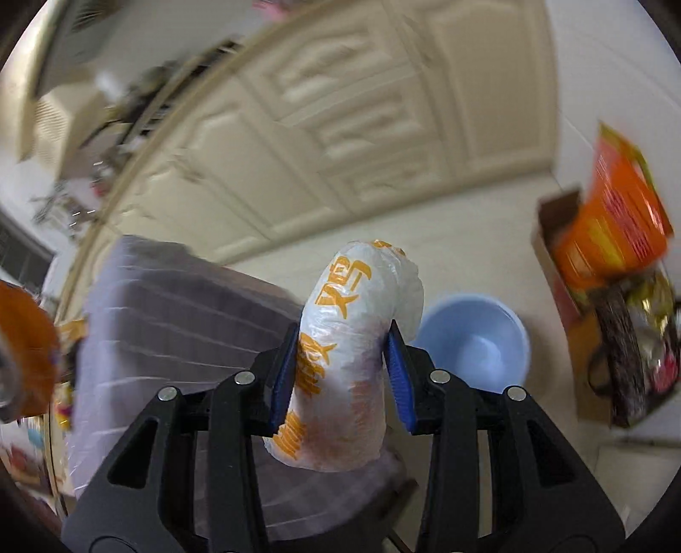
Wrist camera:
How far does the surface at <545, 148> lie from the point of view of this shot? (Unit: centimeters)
roughly 63.3 cm
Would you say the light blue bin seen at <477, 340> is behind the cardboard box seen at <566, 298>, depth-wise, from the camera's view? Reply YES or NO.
YES
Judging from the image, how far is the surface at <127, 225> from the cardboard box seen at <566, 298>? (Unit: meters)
roughly 1.804 m
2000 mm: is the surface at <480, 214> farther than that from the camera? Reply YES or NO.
NO
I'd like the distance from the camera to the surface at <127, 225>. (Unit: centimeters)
roughly 105.6 cm
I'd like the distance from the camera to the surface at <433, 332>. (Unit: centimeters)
roughly 56.7 cm
